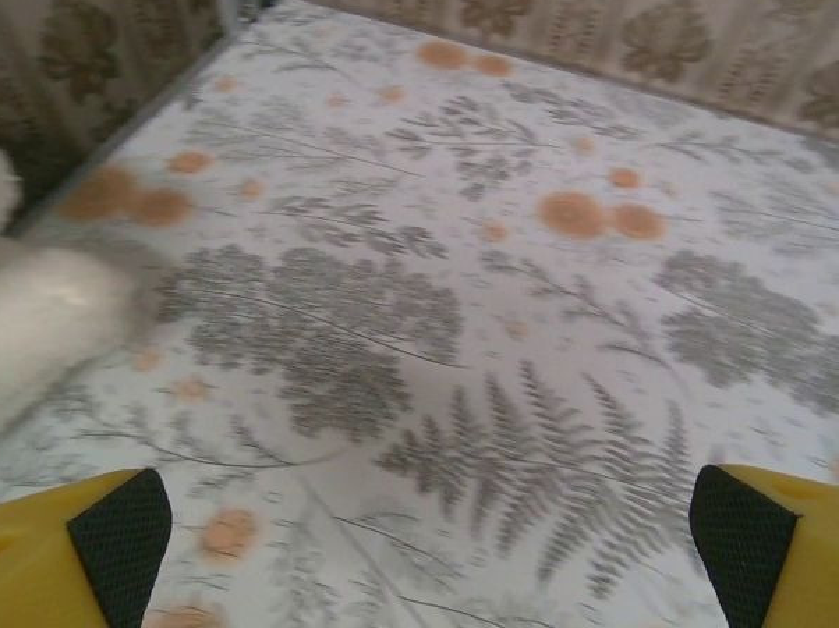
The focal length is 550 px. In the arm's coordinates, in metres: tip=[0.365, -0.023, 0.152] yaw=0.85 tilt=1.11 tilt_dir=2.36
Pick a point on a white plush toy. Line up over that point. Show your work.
White plush toy: at (50, 308)
Spot straight below the gripper: (390, 609)
Error right in the picture: about -0.133 m
Error up in the picture: about 0.089 m
Picture right, in the arm's axes = (cos(yaw), sin(yaw)) = (cos(0.85), sin(0.85)) = (0.660, 0.751)
Picture up, in the arm's axes = (-sin(yaw), cos(yaw)) = (-0.751, 0.660)
Move = error right * picture right + error up * picture up = -0.133 * (0.660, 0.751) + 0.089 * (-0.751, 0.660) = (-0.155, -0.041) m
New position = tip + move = (0.365, -0.023) + (-0.155, -0.041) = (0.210, -0.064) m
Distance to move = sqrt((-0.155)^2 + (-0.041)^2) = 0.160 m
Already lined up (within 0.02 m)? 0.160 >= 0.02, so no
